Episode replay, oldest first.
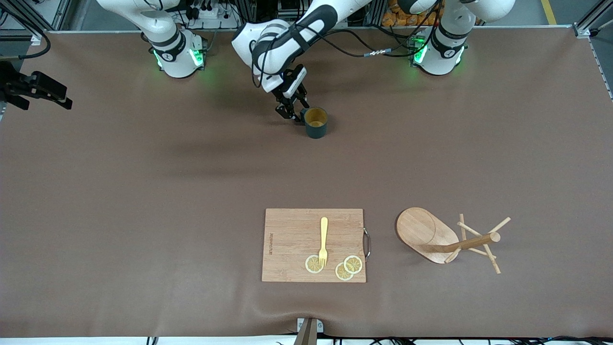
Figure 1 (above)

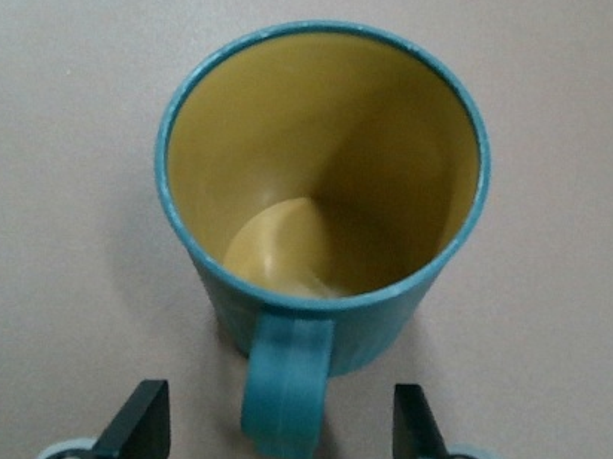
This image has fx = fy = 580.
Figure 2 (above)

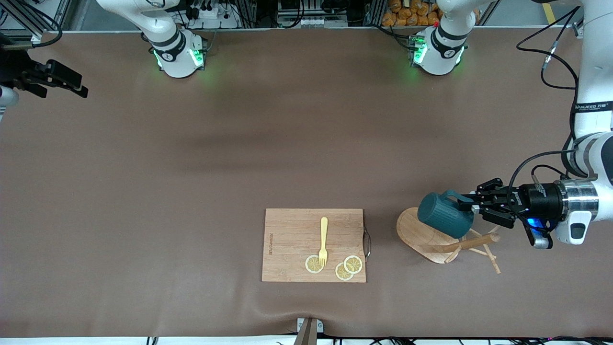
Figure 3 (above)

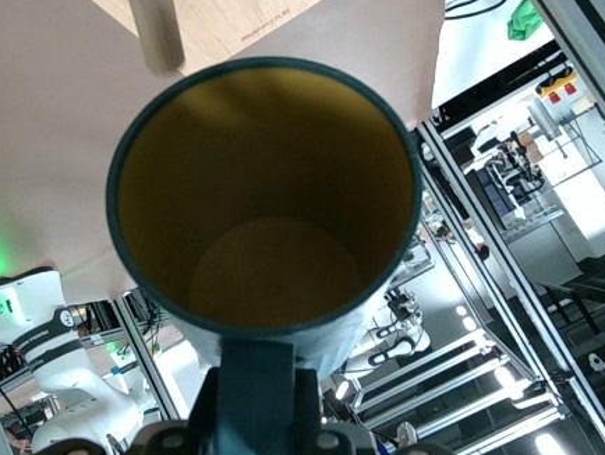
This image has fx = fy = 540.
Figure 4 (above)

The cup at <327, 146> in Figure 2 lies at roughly 0.211 m from the camera.
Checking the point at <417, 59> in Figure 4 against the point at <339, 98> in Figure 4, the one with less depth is the point at <339, 98> in Figure 4.
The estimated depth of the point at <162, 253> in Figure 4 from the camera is 0.182 m.
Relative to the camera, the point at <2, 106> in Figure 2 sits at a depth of 0.262 m.
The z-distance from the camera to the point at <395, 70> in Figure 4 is 1.115 m.
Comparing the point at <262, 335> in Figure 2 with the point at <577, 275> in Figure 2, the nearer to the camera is the point at <262, 335> in Figure 2.
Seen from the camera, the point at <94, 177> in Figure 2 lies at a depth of 0.246 m.
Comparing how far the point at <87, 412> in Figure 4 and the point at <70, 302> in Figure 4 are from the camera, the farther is the point at <70, 302> in Figure 4.
